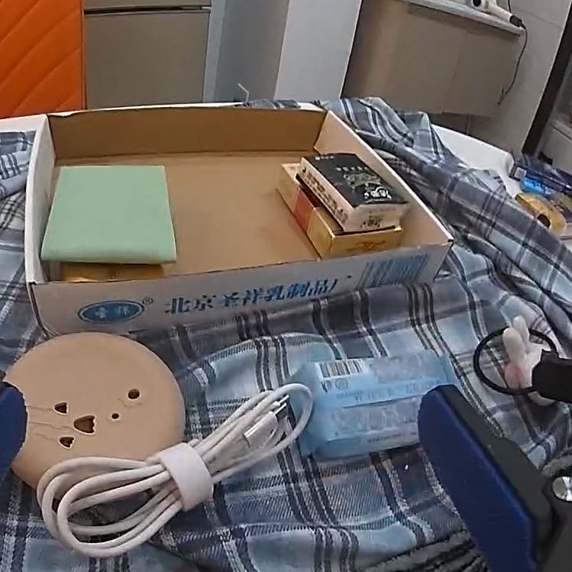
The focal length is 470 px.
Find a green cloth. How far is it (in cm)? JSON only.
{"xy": [111, 211], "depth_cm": 26.0}
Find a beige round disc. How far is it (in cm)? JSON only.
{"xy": [99, 399], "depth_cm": 18.3}
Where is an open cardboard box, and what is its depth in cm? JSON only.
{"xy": [237, 276], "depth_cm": 22.6}
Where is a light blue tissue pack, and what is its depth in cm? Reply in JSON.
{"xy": [382, 399], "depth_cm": 18.9}
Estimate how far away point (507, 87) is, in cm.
159.7
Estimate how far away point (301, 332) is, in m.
0.249
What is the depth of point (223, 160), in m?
0.378
